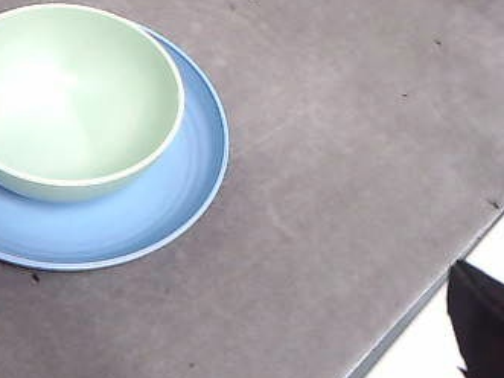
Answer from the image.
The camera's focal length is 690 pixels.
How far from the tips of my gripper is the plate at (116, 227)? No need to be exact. Roughly 29 cm.
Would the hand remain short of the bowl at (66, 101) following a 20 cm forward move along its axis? Yes
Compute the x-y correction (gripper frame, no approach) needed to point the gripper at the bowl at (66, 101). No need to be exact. You'd move 10 cm left and 8 cm down.
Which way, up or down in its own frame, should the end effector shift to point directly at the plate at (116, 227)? Go down.
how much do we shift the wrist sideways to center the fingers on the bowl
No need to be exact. Roughly 10 cm left for the bowl.
